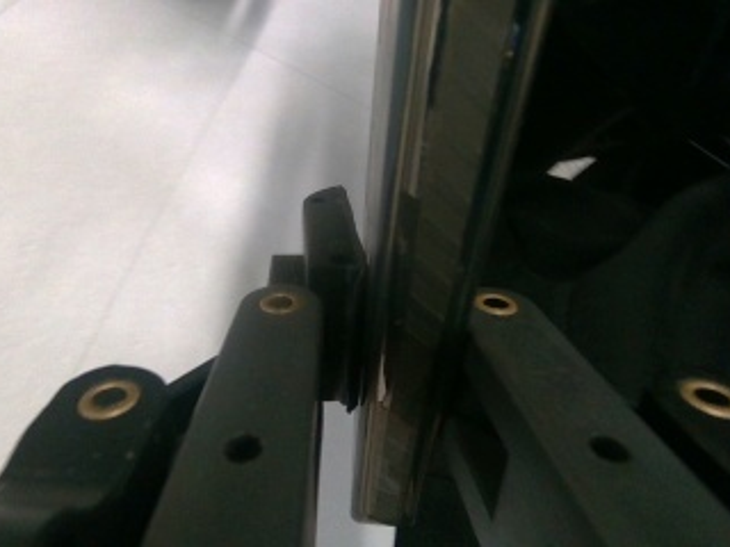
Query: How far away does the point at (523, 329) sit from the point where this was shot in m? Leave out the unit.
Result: 0.077
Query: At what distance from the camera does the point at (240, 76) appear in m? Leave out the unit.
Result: 0.236
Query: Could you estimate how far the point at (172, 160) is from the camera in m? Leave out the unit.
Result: 0.191
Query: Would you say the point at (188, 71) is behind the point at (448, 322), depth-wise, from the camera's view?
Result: yes
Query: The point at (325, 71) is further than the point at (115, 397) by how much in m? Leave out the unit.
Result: 0.208
